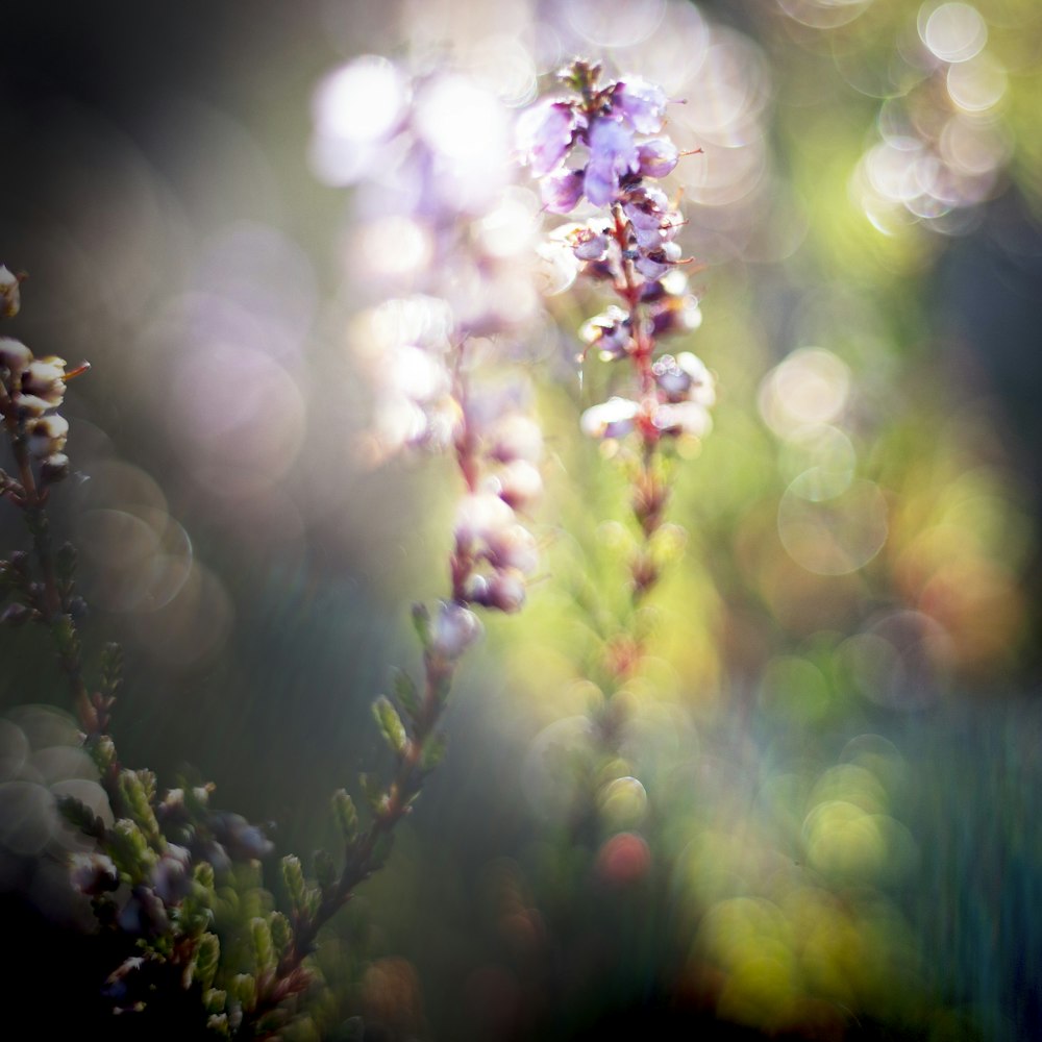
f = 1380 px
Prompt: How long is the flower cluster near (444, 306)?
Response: roughly 3.1 centimeters

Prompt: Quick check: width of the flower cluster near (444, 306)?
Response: roughly 1.0 centimeters

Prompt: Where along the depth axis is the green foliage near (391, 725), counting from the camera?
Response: roughly 7.5 centimeters

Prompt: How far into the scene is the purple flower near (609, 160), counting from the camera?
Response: roughly 7.1 centimeters

